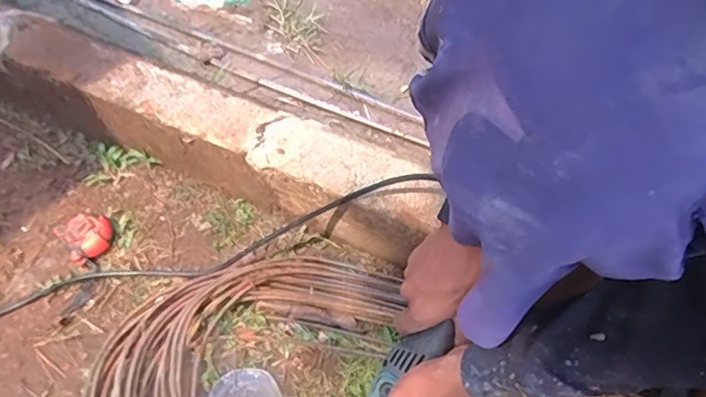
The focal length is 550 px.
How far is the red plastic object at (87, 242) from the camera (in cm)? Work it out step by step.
Edges: (68, 247), (110, 222)
Actual size ≈ 6.6 cm
Size in the image = √((110 − 68)² + (247 − 222)²) = 49 px
Depth = focal length × actual size ÷ size in the image = 550 × 6.6 ÷ 49 = 74.1 cm
